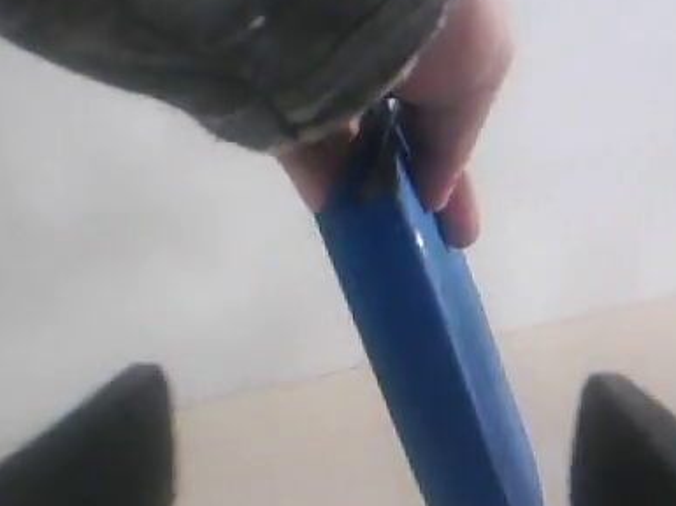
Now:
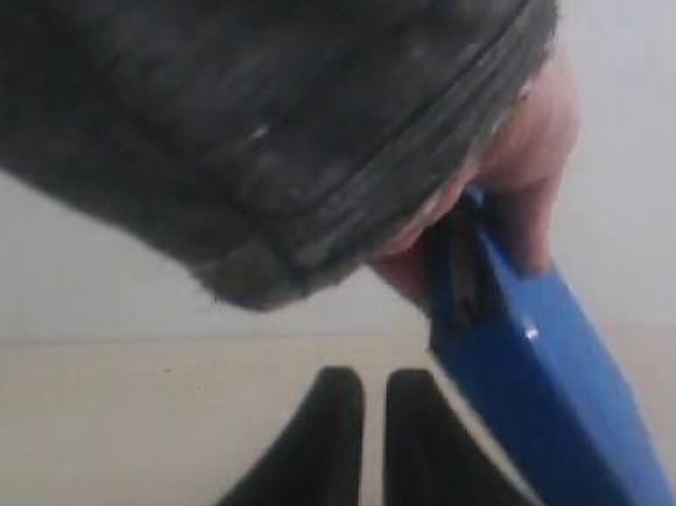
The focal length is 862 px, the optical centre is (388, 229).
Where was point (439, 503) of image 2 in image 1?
on the gripper
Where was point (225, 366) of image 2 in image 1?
hidden
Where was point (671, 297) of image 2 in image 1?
[536, 305]
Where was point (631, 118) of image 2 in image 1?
[480, 144]
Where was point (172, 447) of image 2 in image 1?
out of view
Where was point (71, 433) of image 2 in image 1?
out of view
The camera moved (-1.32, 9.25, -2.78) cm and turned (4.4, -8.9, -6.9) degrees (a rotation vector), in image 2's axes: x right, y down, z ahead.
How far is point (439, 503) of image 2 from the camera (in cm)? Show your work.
Same point in image 1: it moves with the camera, so can't triangulate
Estimated depth ≈ 8.0 cm
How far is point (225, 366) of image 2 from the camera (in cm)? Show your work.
Same point in image 1: hidden, so can't triangulate
Estimated depth ≈ 67.6 cm
